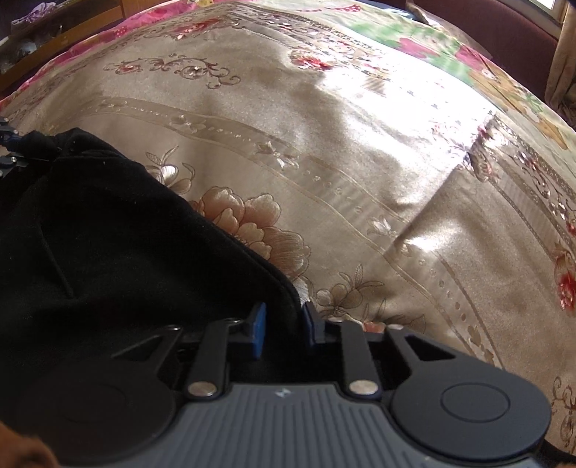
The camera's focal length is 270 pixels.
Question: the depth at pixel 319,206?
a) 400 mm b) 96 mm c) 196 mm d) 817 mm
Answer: c) 196 mm

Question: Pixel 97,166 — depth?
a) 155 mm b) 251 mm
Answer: a) 155 mm

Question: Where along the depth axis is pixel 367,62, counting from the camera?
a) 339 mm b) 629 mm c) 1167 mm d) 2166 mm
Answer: a) 339 mm

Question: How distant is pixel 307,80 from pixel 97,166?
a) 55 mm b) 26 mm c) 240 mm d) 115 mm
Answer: c) 240 mm

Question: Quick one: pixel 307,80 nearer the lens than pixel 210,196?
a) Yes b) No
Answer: b) No

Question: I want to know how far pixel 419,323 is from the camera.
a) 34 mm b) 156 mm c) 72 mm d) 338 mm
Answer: b) 156 mm

